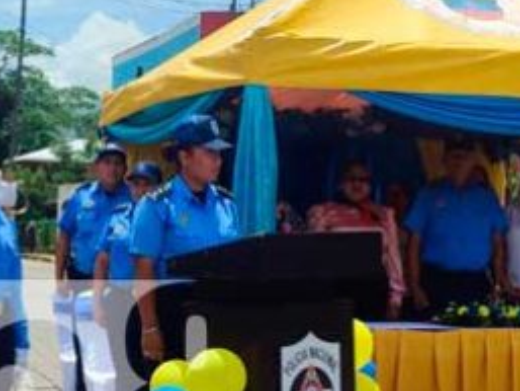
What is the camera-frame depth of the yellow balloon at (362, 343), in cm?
518.0
